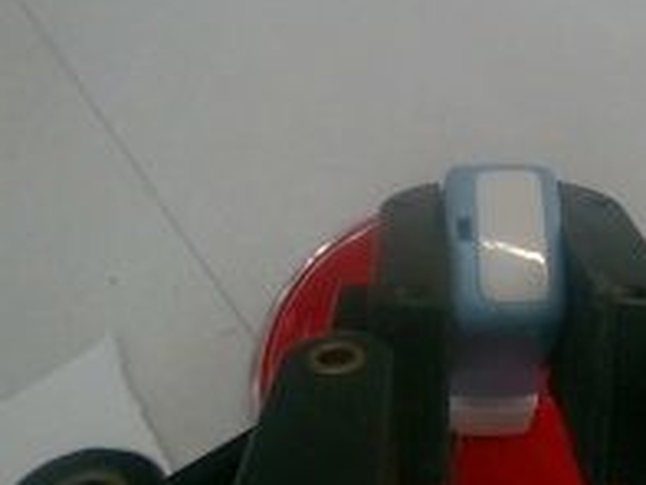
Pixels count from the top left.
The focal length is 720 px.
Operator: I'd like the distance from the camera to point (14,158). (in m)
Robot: It's 0.19 metres away.
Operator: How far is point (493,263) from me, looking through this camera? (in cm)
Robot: 9 centimetres or so.
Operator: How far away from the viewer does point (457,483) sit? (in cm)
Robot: Looks like 12 centimetres.
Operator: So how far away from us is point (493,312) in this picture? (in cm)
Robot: Point (493,312) sits about 8 centimetres away.
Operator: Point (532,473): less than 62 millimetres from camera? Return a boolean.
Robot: False
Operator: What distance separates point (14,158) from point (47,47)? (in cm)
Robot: Roughly 4 centimetres.
